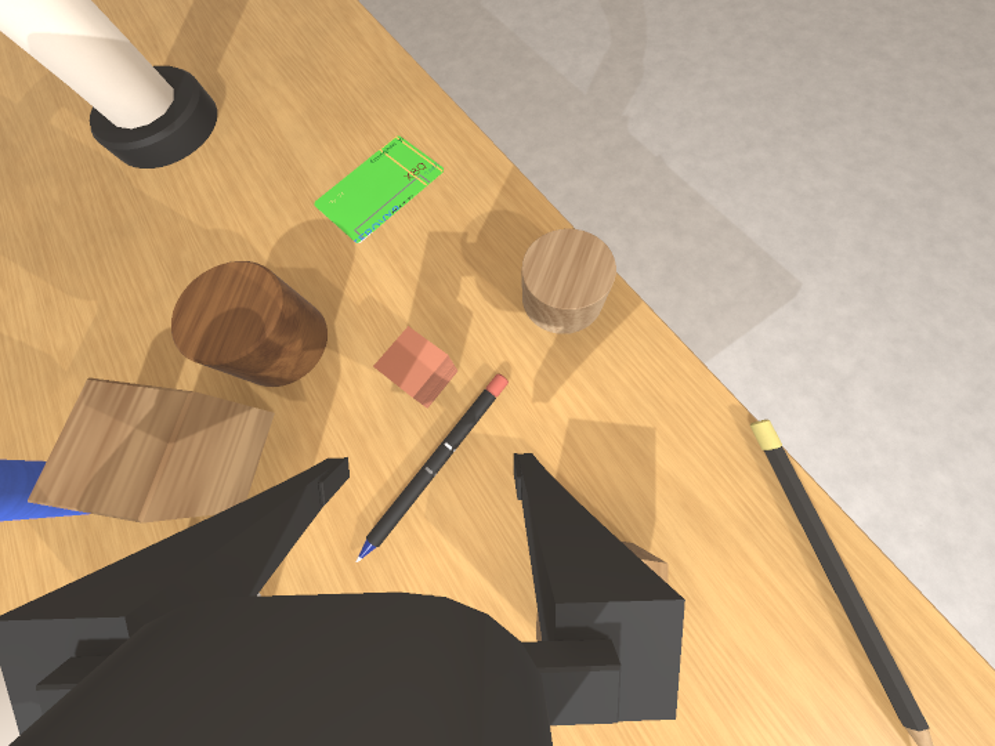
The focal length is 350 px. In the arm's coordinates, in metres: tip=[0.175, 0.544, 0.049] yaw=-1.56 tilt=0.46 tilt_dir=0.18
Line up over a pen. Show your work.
Pen: at (433, 466)
Going straight down, the gripper lands at: (447, 467)
Offset right in the image ~ -0.006 m
Offset up in the image ~ 0.000 m
Image right, in the arm's axes = (cos(yaw), sin(yaw)) = (cos(-1.56), sin(-1.56)) = (0.011, -1.000)
Image up, in the arm's axes = (-sin(yaw), cos(yaw)) = (1.000, 0.011)
Move = offset right * image right + offset up * image up = -0.006 * (0.011, -1.000) + 0.000 * (1.000, 0.011) = (0.000, 0.006) m
Target = tip + move = (0.175, 0.544) + (0.000, 0.006) = (0.175, 0.550) m
Distance to move = sqrt(0.000**2 + 0.006**2) = 0.006 m
Lined up to begin with (within 0.02 m)? 0.006 < 0.02, so yes
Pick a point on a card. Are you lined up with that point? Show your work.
Card: at (377, 188)
Going straight down, the gripper lands at: (447, 467)
Offset right in the image ~ -0.056 m
Offset up in the image ~ 0.200 m
Image right, in the arm's axes = (cos(yaw), sin(yaw)) = (cos(-1.56), sin(-1.56)) = (0.011, -1.000)
Image up, in the arm's axes = (-sin(yaw), cos(yaw)) = (1.000, 0.011)
Move = offset right * image right + offset up * image up = -0.056 * (0.011, -1.000) + 0.200 * (1.000, 0.011) = (0.199, 0.058) m
Target = tip + move = (0.175, 0.544) + (0.199, 0.058) = (0.374, 0.602) m
Distance to move = sqrt(0.199**2 + 0.058**2) = 0.207 m
Lined up (within 0.02 m)? 0.207 >= 0.02, so no
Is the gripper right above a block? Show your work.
Block: at (416, 366)
Going straight down, the gripper lands at: (447, 467)
Offset right in the image ~ -0.011 m
Offset up in the image ~ 0.050 m
Image right, in the arm's axes = (cos(yaw), sin(yaw)) = (cos(-1.56), sin(-1.56)) = (0.011, -1.000)
Image up, in the arm's axes = (-sin(yaw), cos(yaw)) = (1.000, 0.011)
Move = offset right * image right + offset up * image up = -0.011 * (0.011, -1.000) + 0.050 * (1.000, 0.011) = (0.050, 0.012) m
Target = tip + move = (0.175, 0.544) + (0.050, 0.012) = (0.225, 0.556) m
Distance to move = sqrt(0.050**2 + 0.012**2) = 0.051 m
Lined up (within 0.02 m)? 0.051 >= 0.02, so no
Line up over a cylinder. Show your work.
Cylinder: at (249, 325)
Going straight down, the gripper lands at: (447, 467)
Offset right in the image ~ -0.093 m
Offset up in the image ~ 0.070 m
Image right, in the arm's axes = (cos(yaw), sin(yaw)) = (cos(-1.56), sin(-1.56)) = (0.011, -1.000)
Image up, in the arm's axes = (-sin(yaw), cos(yaw)) = (1.000, 0.011)
Move = offset right * image right + offset up * image up = -0.093 * (0.011, -1.000) + 0.070 * (1.000, 0.011) = (0.069, 0.094) m
Target = tip + move = (0.175, 0.544) + (0.069, 0.094) = (0.244, 0.638) m
Distance to move = sqrt(0.069**2 + 0.094**2) = 0.117 m
Lined up to begin with (within 0.02 m)? 0.117 >= 0.02, so no
